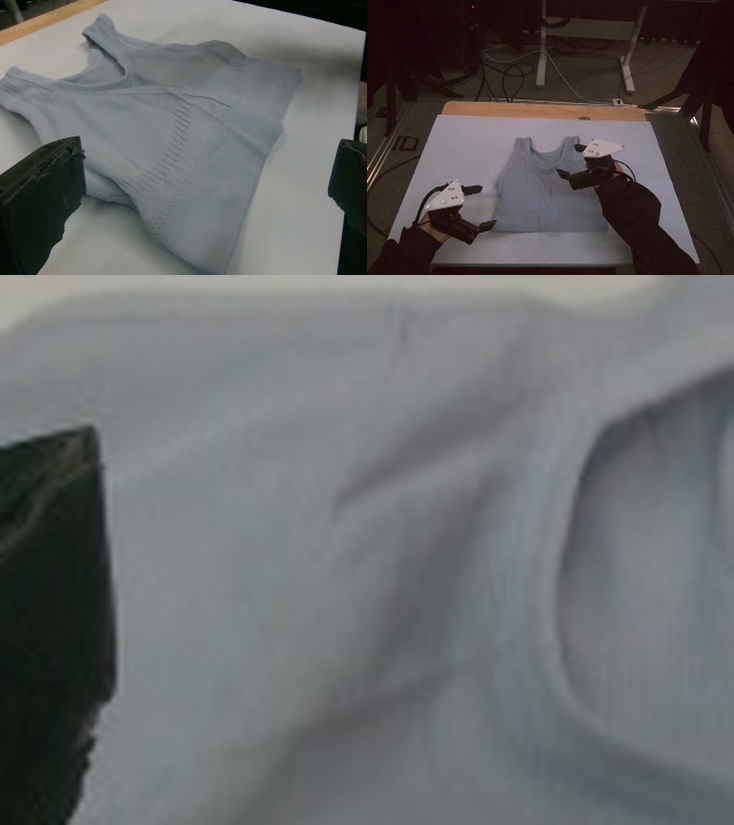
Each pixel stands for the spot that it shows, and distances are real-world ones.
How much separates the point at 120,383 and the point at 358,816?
0.363 feet

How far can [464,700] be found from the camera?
245 mm

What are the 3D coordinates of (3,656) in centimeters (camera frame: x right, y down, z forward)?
(-2.2, 0.6, 7.8)

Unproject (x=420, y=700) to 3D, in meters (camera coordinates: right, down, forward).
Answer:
(0.011, 0.029, 0.239)

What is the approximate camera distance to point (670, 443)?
0.29m

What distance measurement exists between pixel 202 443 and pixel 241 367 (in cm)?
2.2

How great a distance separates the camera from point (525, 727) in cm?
24.1

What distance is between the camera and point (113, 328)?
0.28m

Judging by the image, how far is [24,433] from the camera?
26.5cm

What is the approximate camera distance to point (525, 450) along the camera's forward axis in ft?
0.89

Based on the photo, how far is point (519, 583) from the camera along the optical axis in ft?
0.84

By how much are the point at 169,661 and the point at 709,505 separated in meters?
0.14

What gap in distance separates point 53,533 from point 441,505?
0.18 m

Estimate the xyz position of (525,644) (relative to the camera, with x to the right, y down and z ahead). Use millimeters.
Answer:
(33, 19, 250)

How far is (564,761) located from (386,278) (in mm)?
173

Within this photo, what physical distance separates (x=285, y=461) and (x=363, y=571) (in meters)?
0.03

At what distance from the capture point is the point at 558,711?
23.8cm

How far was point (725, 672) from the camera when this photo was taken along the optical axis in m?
0.26
